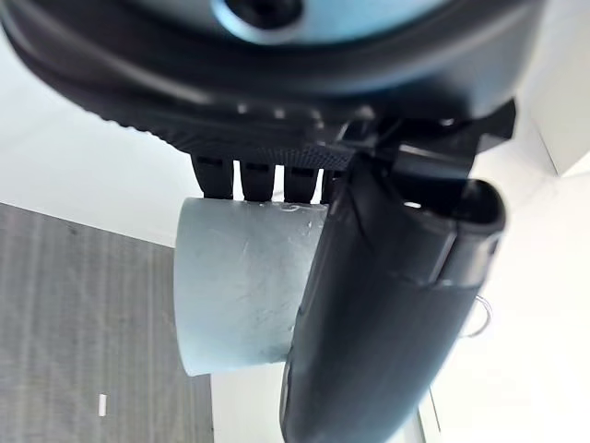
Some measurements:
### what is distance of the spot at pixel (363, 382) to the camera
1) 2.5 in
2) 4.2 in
1) 2.5 in

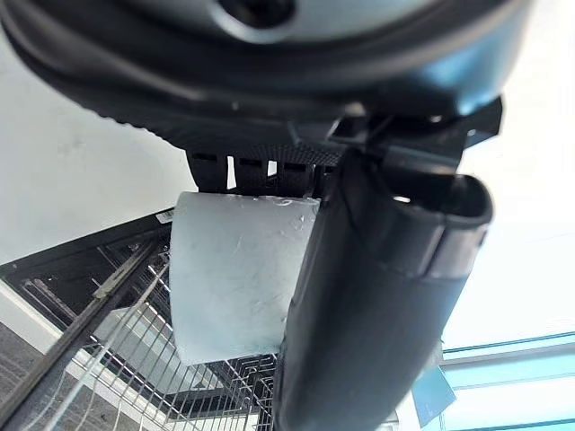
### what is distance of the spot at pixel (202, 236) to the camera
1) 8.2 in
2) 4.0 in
2) 4.0 in

